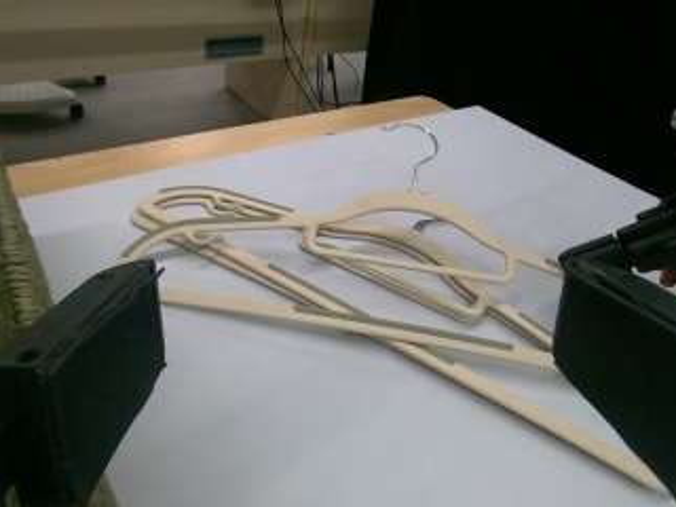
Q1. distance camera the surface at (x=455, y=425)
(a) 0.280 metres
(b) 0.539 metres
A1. a

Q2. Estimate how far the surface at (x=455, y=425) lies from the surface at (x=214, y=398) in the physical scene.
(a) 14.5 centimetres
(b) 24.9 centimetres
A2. a

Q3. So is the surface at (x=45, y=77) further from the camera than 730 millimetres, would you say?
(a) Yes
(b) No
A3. a

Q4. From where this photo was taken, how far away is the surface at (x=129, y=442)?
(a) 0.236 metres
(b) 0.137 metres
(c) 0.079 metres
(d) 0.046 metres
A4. a

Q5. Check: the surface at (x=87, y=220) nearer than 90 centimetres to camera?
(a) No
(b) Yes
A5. b

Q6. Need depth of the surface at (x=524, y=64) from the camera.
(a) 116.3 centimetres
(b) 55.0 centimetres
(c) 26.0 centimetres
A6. a

